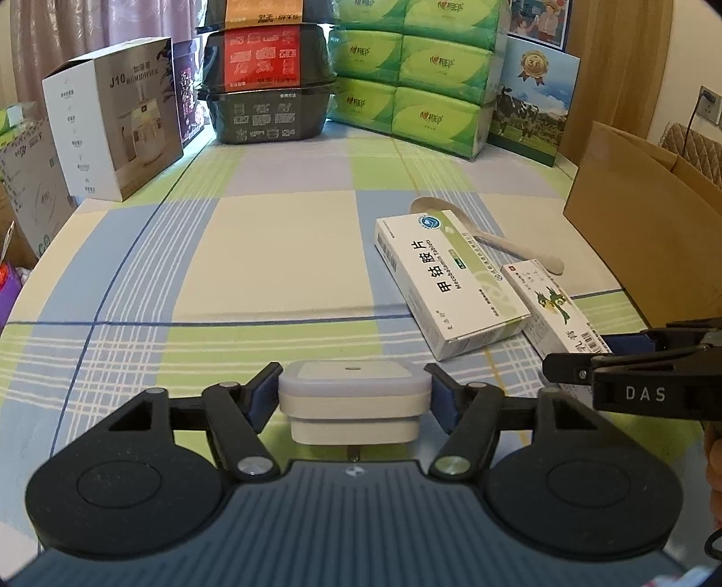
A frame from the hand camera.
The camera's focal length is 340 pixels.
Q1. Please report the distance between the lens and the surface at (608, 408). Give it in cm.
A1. 11.7cm

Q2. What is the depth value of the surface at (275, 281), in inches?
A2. 9.7in

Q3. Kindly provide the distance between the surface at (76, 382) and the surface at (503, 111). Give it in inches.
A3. 24.9in

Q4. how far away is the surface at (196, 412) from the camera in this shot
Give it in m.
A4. 0.089m

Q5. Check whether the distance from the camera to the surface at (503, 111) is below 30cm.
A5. No

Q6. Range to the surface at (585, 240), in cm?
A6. 32.0cm

